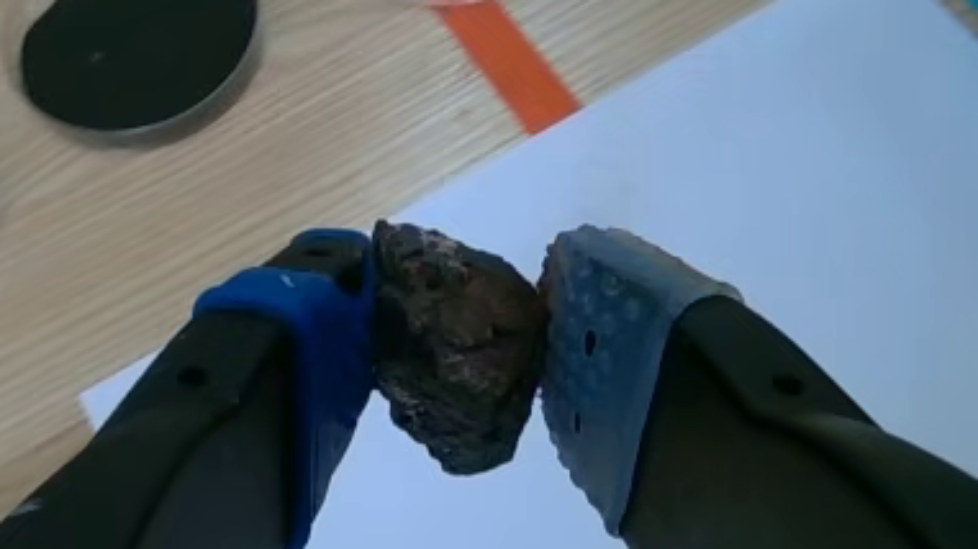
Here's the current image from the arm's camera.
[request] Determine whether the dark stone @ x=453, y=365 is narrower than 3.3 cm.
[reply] yep
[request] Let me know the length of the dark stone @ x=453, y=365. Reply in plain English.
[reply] The longest visible dimension of the dark stone @ x=453, y=365 is 3.2 cm.
